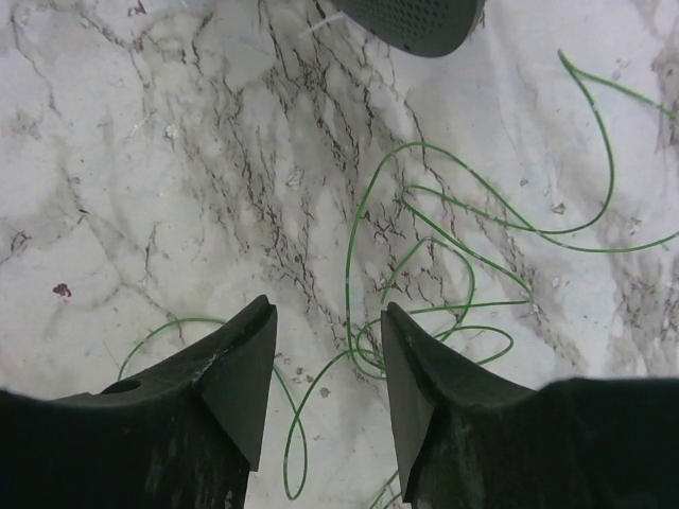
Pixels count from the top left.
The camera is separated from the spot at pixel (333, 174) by 22.3 centimeters.
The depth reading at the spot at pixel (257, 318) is 12.8 centimeters.
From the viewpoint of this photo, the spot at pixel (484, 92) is 21.9 centimeters away.
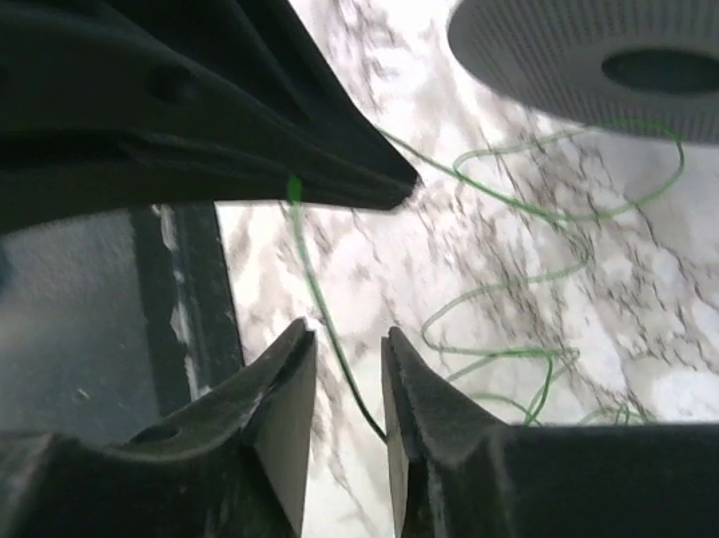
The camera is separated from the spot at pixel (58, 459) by 3.6 centimeters.
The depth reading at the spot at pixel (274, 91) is 12.8 centimeters.
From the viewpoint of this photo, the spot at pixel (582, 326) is 33.4 centimeters away.
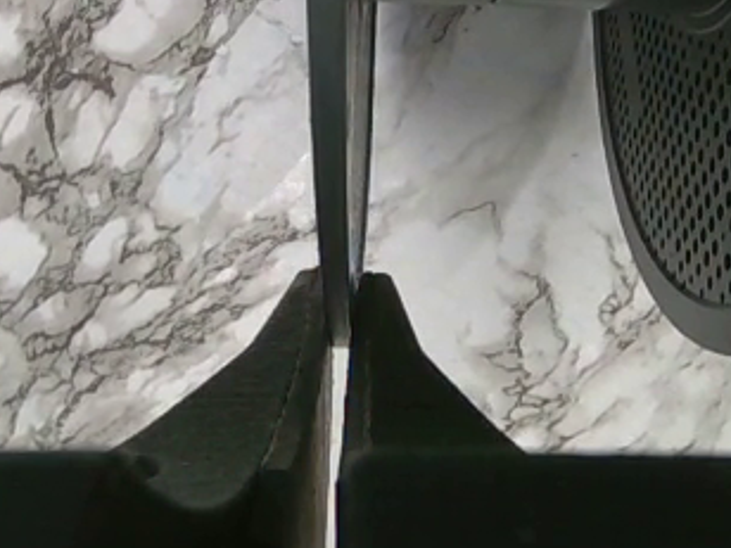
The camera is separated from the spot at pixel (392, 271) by 28.8 centimeters.
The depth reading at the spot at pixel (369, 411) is 9.0 centimeters.
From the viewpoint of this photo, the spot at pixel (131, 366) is 30.8 centimeters away.
